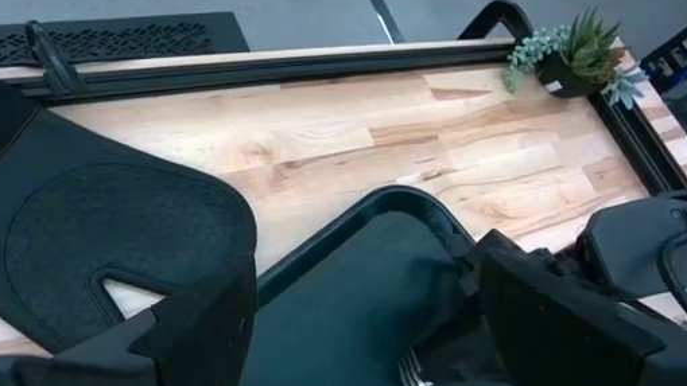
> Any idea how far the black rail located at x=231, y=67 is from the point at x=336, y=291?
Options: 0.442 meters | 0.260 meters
0.260 meters
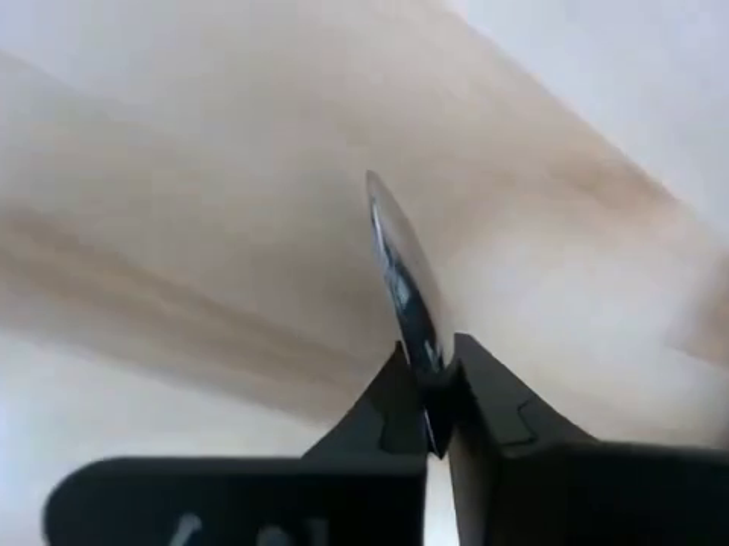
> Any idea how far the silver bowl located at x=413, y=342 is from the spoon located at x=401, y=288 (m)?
0.010 meters
